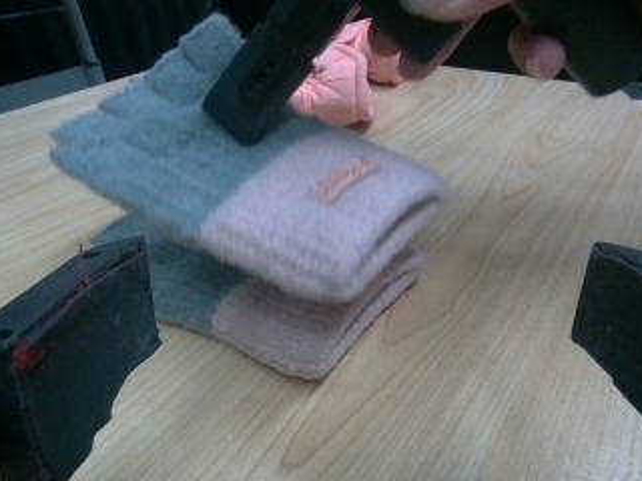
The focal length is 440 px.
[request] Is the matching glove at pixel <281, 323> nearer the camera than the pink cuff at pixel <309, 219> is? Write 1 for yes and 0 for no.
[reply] 0
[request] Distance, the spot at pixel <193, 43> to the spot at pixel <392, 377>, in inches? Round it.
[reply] 7in
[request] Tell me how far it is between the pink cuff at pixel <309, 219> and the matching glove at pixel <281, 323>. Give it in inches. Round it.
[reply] 2in
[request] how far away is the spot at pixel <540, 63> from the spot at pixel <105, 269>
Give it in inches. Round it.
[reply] 6in
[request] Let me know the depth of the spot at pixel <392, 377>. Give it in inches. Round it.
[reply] 6in
